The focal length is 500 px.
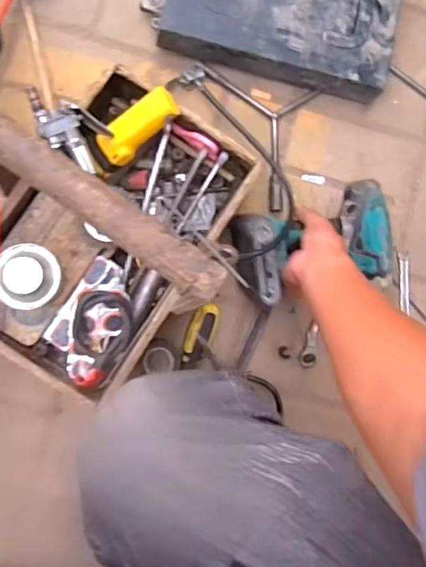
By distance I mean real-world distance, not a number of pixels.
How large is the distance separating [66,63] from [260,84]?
271 mm

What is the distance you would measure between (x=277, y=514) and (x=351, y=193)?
41.6 cm

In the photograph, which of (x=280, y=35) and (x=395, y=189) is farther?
(x=395, y=189)

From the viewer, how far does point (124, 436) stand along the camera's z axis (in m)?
0.386

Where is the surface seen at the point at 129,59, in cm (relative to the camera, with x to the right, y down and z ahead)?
(-11.6, -31.1, 67.0)

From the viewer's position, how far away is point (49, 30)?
643 millimetres

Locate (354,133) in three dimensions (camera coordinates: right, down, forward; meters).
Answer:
(0.201, -0.215, 0.711)

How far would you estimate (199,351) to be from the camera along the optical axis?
25.53 inches

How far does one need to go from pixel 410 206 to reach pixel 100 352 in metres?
0.471

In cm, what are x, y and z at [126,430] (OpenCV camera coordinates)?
(-6.6, 11.1, 38.9)

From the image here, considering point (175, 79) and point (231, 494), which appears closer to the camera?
point (231, 494)

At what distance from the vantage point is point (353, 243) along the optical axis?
25.65 inches

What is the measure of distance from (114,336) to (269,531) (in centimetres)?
31.5

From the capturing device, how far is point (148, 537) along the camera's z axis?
1.226 ft

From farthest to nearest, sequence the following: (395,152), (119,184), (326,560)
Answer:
(395,152) → (119,184) → (326,560)

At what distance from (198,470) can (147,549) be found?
7.0 cm

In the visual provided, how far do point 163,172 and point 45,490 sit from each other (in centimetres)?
43.9

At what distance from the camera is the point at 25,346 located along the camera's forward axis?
23.09 inches

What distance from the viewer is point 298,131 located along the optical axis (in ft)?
2.324

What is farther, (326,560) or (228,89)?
(228,89)

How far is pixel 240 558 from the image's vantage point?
13.89 inches

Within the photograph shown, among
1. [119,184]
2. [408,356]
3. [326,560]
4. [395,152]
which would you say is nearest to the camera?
[326,560]

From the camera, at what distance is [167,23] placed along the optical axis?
62.2 centimetres
